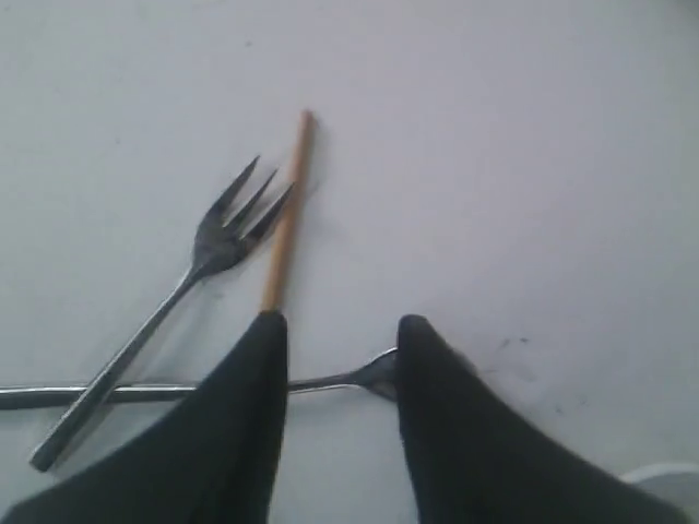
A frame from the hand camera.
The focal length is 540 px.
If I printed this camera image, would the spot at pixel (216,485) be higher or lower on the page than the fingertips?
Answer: lower
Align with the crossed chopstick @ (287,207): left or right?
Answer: left
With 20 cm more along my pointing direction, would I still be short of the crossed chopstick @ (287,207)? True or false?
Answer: false
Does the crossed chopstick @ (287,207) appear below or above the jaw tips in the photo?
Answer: above
